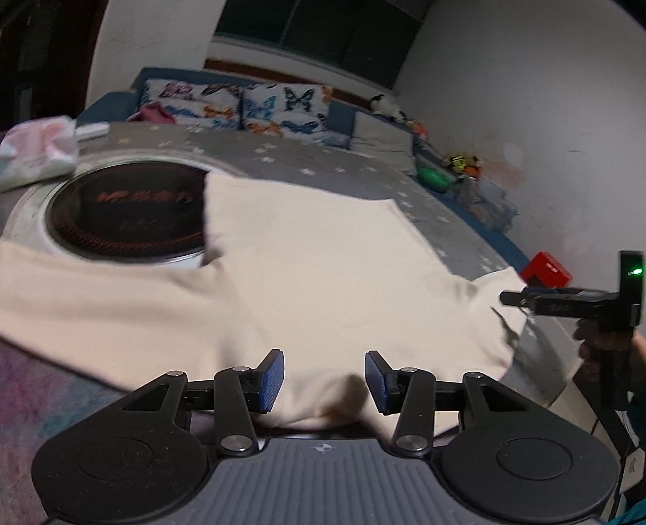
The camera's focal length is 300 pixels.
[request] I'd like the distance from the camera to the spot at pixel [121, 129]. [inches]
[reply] 15.9
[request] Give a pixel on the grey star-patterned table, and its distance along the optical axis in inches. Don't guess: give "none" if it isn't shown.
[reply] [283, 158], 19.9 in
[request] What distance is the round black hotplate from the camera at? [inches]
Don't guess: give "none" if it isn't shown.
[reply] 9.8
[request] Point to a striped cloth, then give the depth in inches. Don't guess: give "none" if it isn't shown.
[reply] none
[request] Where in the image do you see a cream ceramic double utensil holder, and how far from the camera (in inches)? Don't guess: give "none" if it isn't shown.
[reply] none
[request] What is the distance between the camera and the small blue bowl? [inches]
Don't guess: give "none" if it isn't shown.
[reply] none
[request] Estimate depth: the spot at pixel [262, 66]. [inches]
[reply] 76.8
